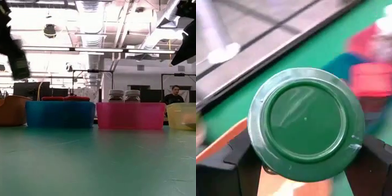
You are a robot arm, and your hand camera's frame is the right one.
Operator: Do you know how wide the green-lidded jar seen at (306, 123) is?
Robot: The green-lidded jar seen at (306, 123): about 48 millimeters.
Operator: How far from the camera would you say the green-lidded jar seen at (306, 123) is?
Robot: Looks like 71 millimeters.
